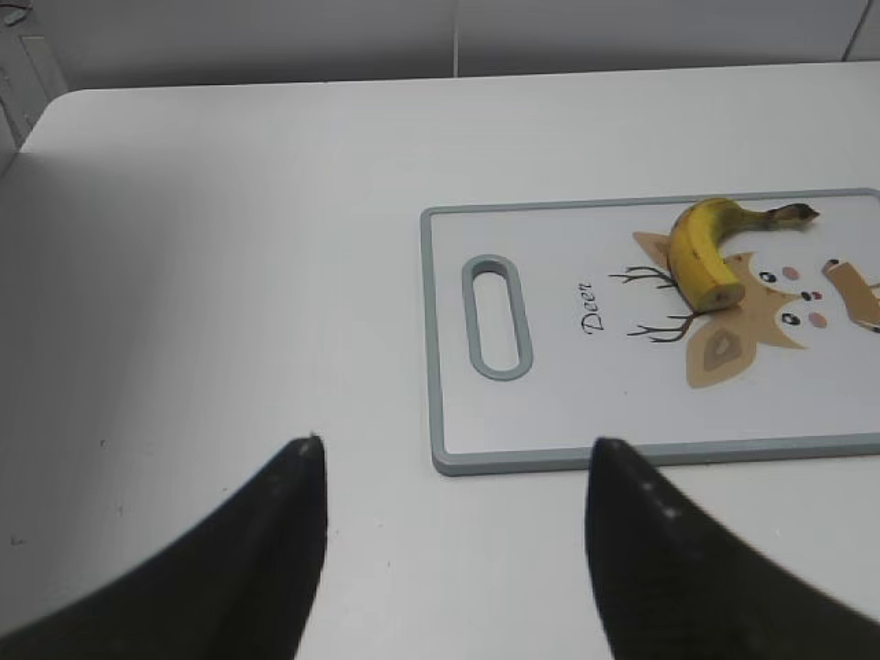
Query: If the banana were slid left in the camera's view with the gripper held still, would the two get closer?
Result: Yes.
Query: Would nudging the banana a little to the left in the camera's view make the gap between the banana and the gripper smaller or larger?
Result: Smaller.
